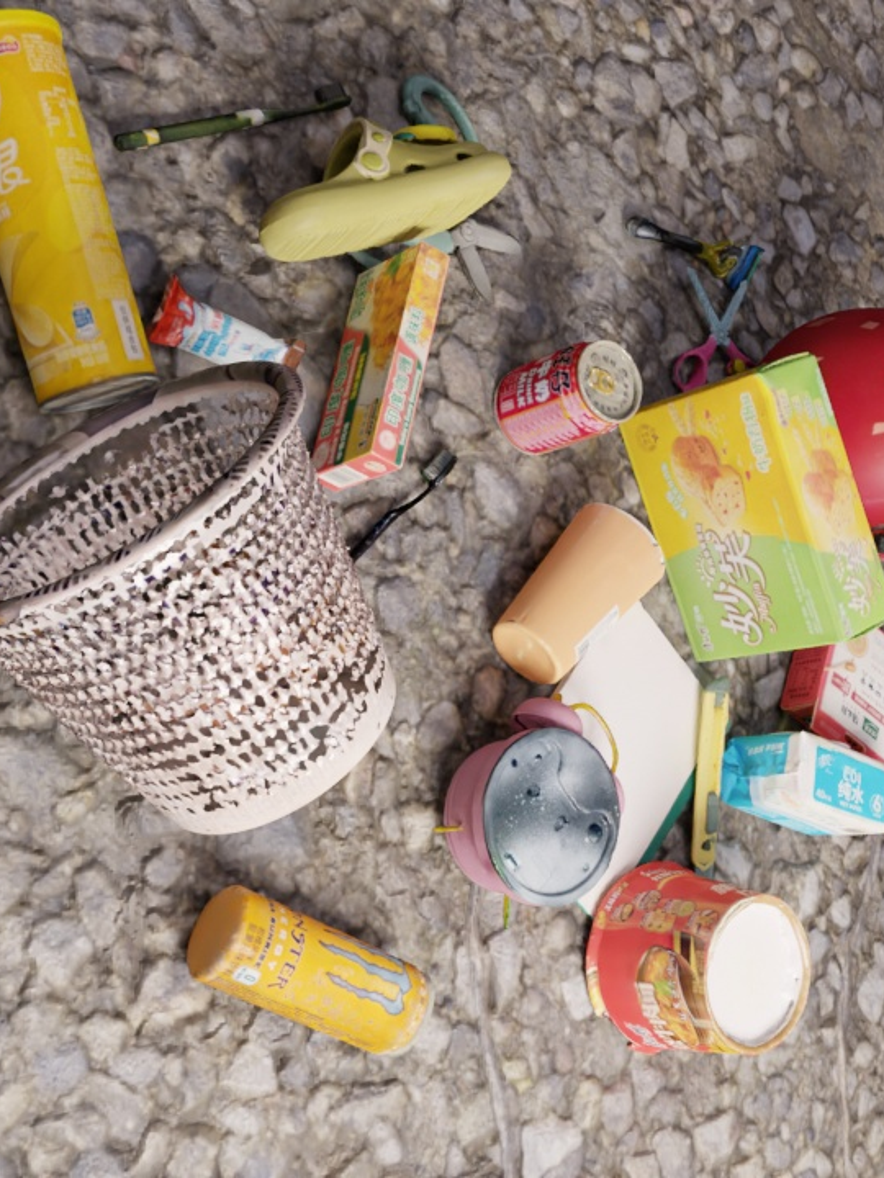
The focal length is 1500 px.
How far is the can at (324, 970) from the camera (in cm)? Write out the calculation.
Edges: (195, 923), (424, 1021)
Actual size parallel to the image plane ≈ 14.8 cm
Size in pixels = √((424 − 195)² + (1021 − 923)²) = 249 px
Depth = focal length × actual size ÷ size in pixels = 1500 × 14.8 ÷ 249 = 89.2 cm
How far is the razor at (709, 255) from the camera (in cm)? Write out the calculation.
Edges: (627, 230), (759, 262)
Actual size parallel to the image plane ≈ 11.3 cm
Size in pixels = √((759 − 627)² + (262 − 230)²) = 136 px
Depth = focal length × actual size ÷ size in pixels = 1500 × 11.3 ÷ 136 = 124.6 cm
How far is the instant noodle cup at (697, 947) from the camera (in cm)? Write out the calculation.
Edges: (584, 959), (810, 959)
Actual size parallel to the image plane ≈ 16.0 cm
Size in pixels = 810 − 584 = 226 px
Depth = focal length × actual size ÷ size in pixels = 1500 × 16.0 ÷ 226 = 106.2 cm
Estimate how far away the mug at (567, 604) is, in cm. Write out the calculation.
Edges: (638, 520), (521, 676)
Actual size parallel to the image plane ≈ 13.9 cm
Size in pixels = √((638 − 521)² + (676 − 520)²) = 195 px
Depth = focal length × actual size ÷ size in pixels = 1500 × 13.9 ÷ 195 = 106.9 cm
